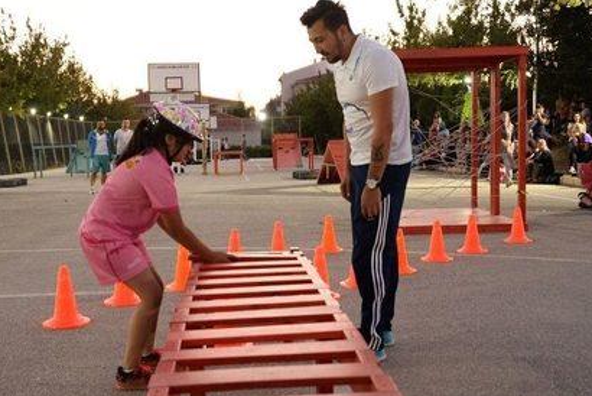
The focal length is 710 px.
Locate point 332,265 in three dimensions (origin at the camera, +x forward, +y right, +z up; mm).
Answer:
(7894, 403, -744)

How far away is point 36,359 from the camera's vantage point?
14.8ft

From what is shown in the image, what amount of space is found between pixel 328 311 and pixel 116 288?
3.26 metres

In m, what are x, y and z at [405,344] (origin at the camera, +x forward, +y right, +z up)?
(4.78, 0.72, -0.98)

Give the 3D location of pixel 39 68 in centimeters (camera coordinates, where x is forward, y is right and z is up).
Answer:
(4914, -1803, 910)

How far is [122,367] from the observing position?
3.91 m

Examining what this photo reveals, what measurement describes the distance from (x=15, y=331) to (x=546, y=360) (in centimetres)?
372

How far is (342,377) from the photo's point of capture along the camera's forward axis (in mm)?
2381

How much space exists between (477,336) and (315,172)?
20312mm

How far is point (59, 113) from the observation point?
59926mm

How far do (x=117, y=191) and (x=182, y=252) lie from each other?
2938 millimetres

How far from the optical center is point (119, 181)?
371cm

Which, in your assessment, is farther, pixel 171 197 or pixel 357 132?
pixel 357 132

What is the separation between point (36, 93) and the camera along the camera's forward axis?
49.4m

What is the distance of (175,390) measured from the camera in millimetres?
2317

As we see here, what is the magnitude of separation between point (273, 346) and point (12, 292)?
4.60m

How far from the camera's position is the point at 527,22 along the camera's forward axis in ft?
120

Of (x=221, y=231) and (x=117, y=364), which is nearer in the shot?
(x=117, y=364)

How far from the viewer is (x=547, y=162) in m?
21.4

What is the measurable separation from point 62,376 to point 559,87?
3484cm

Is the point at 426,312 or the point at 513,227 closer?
the point at 426,312

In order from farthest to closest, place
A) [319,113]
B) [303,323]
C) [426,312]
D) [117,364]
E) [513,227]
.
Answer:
1. [319,113]
2. [513,227]
3. [426,312]
4. [117,364]
5. [303,323]

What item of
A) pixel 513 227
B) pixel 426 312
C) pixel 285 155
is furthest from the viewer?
pixel 285 155
